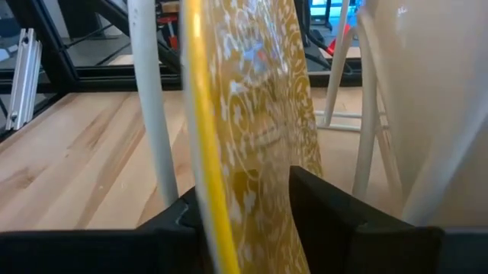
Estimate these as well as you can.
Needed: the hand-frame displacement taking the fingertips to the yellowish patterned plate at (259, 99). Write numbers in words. Left by zero centimetres, then up by three centimetres, then forward by zero centimetres.
